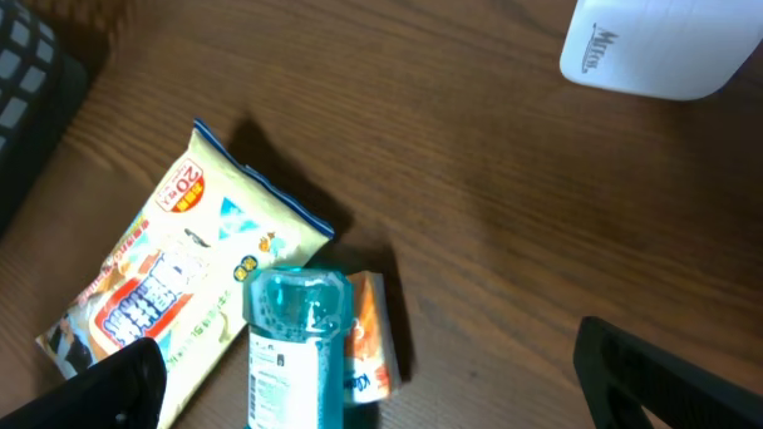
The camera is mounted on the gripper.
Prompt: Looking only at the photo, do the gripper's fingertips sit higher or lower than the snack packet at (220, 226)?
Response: Lower.

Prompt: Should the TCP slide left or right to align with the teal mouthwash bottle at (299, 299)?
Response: Left.

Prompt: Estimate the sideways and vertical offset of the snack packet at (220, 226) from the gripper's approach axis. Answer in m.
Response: 0.09 metres to the left, then 0.05 metres down.

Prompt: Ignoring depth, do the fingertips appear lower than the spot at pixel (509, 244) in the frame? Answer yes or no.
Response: Yes.

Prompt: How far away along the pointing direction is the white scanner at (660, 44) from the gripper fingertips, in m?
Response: 0.17 metres.

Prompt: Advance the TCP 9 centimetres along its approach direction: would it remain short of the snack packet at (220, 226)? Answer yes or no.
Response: Yes.

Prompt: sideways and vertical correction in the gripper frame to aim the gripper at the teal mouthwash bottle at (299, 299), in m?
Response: 0.03 metres to the left, then 0.07 metres down.

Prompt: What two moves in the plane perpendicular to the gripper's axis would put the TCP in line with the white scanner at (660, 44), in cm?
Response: 16 centimetres to the right, then 7 centimetres up.

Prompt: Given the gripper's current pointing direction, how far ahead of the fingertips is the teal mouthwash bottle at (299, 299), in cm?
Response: 12 centimetres.

